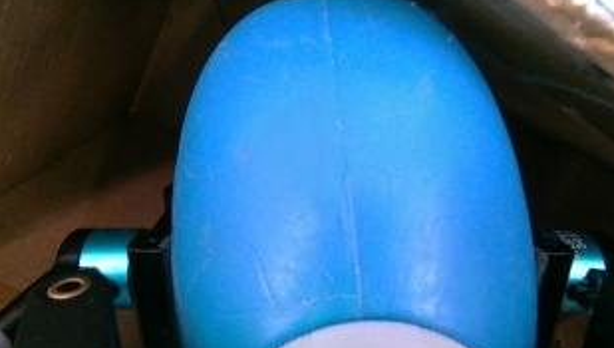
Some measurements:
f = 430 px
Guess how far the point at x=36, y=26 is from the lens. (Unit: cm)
9.4cm.
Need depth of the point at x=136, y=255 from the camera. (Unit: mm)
78mm.
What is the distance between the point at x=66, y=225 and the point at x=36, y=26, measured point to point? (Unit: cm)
5.2cm.
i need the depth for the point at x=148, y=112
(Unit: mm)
213mm.
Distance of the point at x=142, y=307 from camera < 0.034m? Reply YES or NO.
NO.
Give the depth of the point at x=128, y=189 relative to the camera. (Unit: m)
0.150m.
